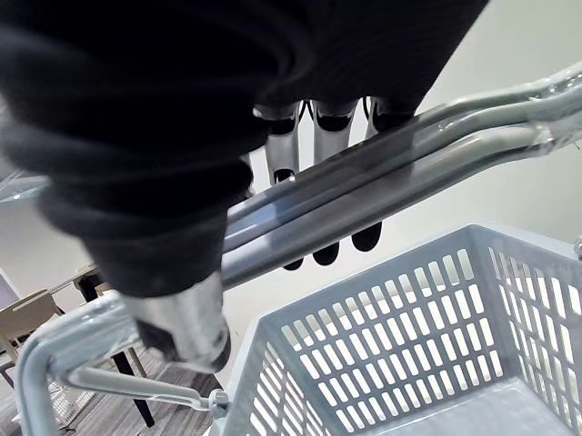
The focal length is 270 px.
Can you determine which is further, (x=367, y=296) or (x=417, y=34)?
(x=367, y=296)

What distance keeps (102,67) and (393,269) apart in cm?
27.8

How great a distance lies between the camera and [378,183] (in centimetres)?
8.3

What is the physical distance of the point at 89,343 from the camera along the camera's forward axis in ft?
0.319

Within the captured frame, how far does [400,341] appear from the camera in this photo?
0.296m

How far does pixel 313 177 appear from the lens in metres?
0.086

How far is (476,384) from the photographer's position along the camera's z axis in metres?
0.290

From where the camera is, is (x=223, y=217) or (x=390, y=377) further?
(x=390, y=377)

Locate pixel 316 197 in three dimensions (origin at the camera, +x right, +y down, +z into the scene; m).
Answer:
(0.010, -0.010, 0.086)

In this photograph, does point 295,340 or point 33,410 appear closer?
point 33,410

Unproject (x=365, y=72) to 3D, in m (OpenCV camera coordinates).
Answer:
(0.020, -0.039, 0.068)

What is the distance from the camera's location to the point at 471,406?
0.283 metres

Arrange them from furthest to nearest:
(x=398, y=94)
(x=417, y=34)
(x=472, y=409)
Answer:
(x=472, y=409) > (x=398, y=94) > (x=417, y=34)

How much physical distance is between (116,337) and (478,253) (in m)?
0.297

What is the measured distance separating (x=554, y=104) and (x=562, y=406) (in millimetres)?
299

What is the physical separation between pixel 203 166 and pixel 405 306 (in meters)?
0.281

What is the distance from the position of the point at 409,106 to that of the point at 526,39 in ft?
1.572

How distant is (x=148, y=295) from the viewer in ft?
0.225

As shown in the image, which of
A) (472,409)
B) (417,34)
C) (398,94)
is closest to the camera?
(417,34)

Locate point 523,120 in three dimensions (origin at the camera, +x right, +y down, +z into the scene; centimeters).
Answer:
(7.2, -3.3, 8.2)

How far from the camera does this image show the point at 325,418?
30.5cm

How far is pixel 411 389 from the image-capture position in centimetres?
30.5

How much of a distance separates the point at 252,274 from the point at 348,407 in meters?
0.299
